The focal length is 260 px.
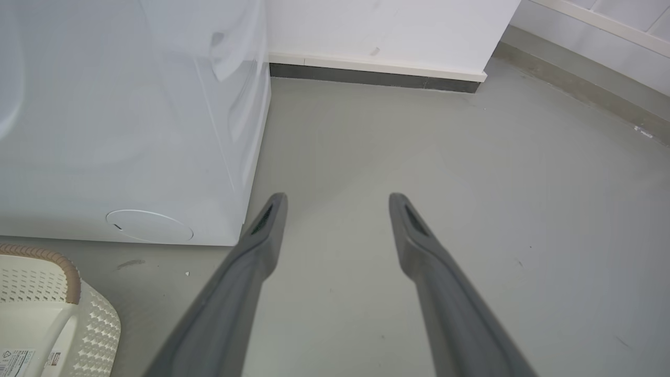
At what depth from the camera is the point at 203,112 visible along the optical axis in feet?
0.876

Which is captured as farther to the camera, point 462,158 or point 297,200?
point 462,158

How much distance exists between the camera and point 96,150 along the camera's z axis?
250mm

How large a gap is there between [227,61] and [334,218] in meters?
0.324

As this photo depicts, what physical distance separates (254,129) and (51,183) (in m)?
0.324

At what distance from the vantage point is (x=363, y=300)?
0.423m

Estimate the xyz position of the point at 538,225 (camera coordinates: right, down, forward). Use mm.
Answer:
(447, 88, 550)

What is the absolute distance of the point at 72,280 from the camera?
260mm

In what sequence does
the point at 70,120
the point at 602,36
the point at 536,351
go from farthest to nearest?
the point at 602,36 > the point at 536,351 > the point at 70,120

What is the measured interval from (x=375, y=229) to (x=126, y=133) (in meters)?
0.412

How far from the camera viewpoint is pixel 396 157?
2.112 feet

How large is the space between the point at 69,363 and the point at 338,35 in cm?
83.0

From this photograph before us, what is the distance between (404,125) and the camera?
0.727 meters

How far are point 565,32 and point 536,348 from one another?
1327 mm

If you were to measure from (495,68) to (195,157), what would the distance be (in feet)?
3.824

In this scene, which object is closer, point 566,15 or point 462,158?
point 462,158

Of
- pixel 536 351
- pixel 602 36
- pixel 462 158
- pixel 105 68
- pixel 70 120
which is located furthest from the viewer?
pixel 602 36

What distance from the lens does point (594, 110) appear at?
0.880 meters

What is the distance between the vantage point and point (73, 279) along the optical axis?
261 millimetres

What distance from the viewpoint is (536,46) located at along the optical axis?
1058 millimetres

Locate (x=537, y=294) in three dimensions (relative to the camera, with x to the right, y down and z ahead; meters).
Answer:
(0.367, 0.196, 0.452)

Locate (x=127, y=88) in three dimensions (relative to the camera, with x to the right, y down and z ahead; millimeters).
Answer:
(-162, -77, 198)

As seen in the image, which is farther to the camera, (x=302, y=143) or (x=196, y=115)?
(x=302, y=143)
